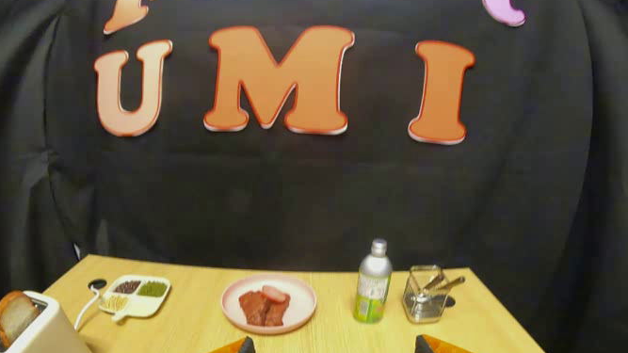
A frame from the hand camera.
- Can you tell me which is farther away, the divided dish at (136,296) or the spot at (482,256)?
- The spot at (482,256).
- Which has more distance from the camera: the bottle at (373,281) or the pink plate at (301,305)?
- The pink plate.
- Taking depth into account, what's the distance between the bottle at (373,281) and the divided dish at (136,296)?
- 52.9 cm.
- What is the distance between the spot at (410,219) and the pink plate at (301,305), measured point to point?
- 38.1 cm.
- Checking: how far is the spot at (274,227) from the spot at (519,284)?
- 77.5 cm.
